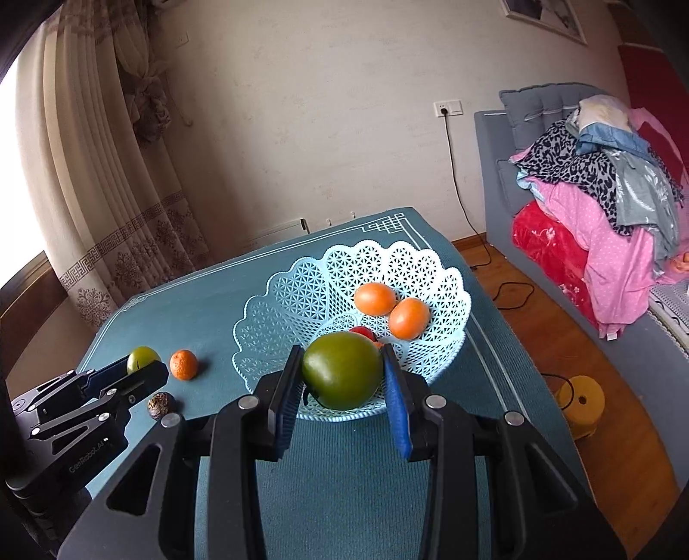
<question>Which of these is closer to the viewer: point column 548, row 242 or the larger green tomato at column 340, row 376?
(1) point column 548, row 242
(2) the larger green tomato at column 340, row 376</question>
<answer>(2)</answer>
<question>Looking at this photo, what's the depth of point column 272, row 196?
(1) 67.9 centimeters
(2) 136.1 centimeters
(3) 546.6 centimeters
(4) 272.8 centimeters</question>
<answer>(2)</answer>
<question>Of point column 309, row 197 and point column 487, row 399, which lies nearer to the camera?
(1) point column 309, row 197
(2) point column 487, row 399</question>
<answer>(2)</answer>
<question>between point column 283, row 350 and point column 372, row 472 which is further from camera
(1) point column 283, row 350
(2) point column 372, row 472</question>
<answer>(1)</answer>
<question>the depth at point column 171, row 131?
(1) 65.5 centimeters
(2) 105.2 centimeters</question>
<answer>(2)</answer>
